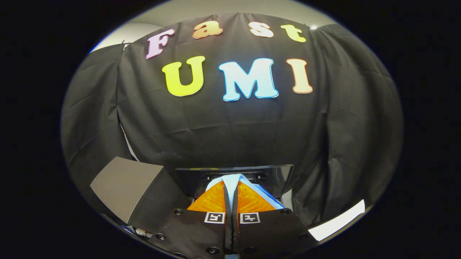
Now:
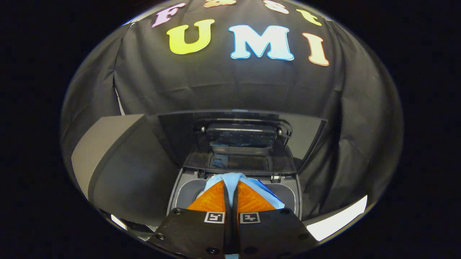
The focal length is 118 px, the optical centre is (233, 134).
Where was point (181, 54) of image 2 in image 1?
[179, 96]
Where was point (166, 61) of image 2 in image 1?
[166, 102]
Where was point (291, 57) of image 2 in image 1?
[276, 94]
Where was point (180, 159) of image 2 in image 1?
[191, 192]
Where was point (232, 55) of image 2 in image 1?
[224, 98]
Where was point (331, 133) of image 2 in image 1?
[322, 154]
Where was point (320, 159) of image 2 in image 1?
[315, 177]
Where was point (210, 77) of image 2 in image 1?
[207, 120]
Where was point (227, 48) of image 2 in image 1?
[219, 89]
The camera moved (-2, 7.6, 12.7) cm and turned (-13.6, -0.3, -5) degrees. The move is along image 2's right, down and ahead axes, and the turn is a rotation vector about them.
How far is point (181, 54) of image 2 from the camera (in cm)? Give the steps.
In image 1: (179, 96)
Lens distortion: too large to triangulate
Depth ≈ 50.9 cm
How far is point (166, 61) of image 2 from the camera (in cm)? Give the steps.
In image 1: (166, 102)
Lens distortion: too large to triangulate
Depth ≈ 51.7 cm
